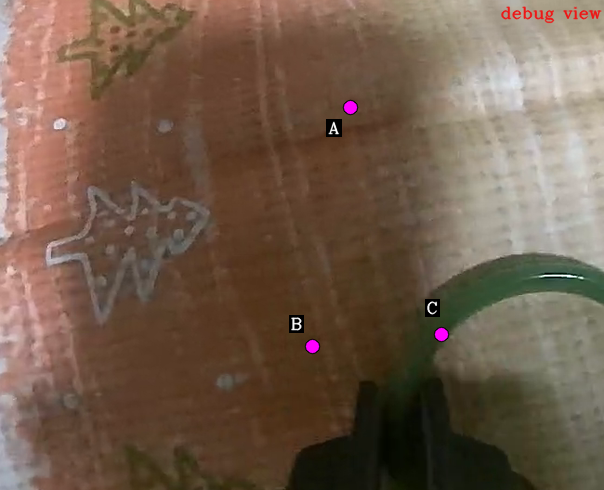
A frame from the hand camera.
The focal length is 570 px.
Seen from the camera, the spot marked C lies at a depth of 11.5 cm.
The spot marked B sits 12.0 cm from the camera.
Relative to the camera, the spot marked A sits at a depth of 13.4 cm.
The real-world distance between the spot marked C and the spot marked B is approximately 2.7 cm.
